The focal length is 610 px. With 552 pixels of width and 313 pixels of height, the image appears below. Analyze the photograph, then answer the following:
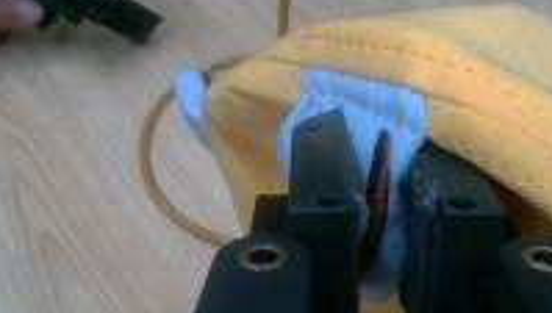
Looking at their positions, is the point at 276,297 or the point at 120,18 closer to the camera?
the point at 276,297

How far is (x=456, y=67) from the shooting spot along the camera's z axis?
0.09m

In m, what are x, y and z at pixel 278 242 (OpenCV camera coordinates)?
(0.000, 0.010, 0.074)

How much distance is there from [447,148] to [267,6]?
1.252ft

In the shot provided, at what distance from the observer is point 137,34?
402mm

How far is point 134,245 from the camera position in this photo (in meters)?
0.31

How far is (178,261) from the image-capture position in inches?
12.05

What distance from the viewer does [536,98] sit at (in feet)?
0.28

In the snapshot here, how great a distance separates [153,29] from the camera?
41.4cm

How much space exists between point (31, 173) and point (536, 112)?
0.31 m

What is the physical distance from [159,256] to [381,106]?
0.747 ft

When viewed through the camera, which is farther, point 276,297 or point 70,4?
point 70,4

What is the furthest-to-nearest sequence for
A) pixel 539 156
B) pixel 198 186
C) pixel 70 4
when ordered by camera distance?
pixel 70 4
pixel 198 186
pixel 539 156

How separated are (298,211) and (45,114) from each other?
0.33 meters

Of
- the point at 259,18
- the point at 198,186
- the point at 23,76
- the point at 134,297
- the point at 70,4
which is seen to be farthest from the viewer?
the point at 259,18

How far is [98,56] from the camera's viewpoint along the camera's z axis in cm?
40.9

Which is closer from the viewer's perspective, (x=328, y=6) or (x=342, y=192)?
(x=342, y=192)

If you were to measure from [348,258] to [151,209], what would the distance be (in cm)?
26.0

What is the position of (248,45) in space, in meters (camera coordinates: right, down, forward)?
(-0.019, -0.078, 0.421)

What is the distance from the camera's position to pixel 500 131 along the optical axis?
8.7 cm

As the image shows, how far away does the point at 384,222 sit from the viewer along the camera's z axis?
9.2cm

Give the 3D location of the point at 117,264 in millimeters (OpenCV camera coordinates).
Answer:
(-77, 53, 304)

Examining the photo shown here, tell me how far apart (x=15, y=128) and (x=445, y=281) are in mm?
336
